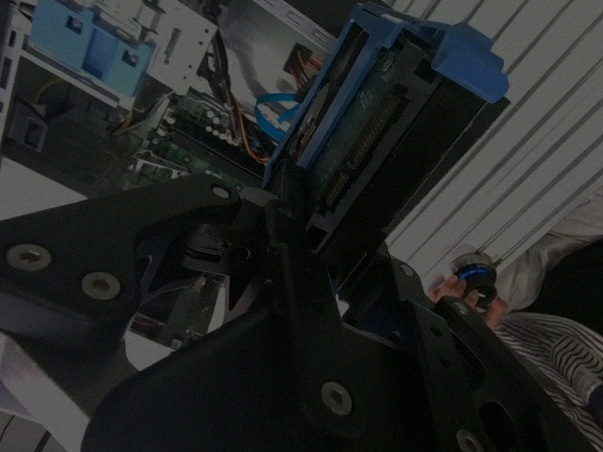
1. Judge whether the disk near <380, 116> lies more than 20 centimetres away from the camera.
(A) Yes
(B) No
B
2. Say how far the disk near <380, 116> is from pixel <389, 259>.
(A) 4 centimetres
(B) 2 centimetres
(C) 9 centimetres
A
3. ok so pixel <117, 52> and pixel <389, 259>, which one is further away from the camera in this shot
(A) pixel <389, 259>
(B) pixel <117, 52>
B
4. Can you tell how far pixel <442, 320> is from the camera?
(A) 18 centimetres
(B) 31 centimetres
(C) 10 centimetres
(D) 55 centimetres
C
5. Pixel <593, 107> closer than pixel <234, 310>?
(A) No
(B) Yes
A
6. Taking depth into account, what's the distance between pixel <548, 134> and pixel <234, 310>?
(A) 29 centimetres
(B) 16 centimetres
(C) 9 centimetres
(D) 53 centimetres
D
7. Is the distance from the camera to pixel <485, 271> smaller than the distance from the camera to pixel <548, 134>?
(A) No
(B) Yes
A
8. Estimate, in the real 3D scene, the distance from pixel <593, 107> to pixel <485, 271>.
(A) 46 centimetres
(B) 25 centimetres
B
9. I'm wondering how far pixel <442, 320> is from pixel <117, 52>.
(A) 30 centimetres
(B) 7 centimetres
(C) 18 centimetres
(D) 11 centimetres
A
